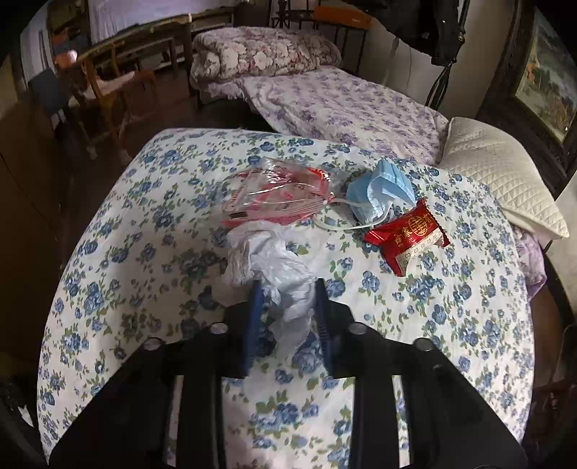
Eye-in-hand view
Operator: Which is the closer of the two, the crumpled white plastic bag at column 269, row 269 or point column 200, row 150?
Robot: crumpled white plastic bag at column 269, row 269
Operator: Which is the closer of the two, point column 331, row 198 or the blue-flowered bedspread at column 415, row 325?
Robot: blue-flowered bedspread at column 415, row 325
Operator: Which is the closer of the two, point column 246, row 281 or point column 339, row 245?
Robot: point column 246, row 281
